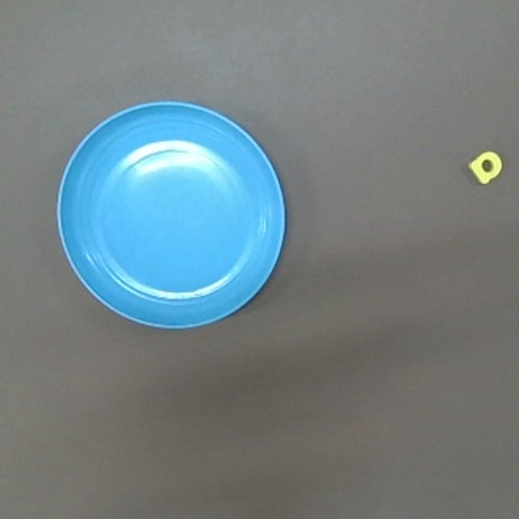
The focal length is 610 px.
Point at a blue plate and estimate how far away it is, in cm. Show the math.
Pixel: (169, 211)
Edges: (58, 215), (283, 215)
Span in pixels = 283 - 58 = 225 px
True span ≈ 19.7 cm
Depth = focal length * true span / span in pixels = 610 * 19.7 / 225 = 53.4 cm
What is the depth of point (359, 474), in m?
0.620
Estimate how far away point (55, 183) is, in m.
0.545
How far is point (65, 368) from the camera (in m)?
0.586
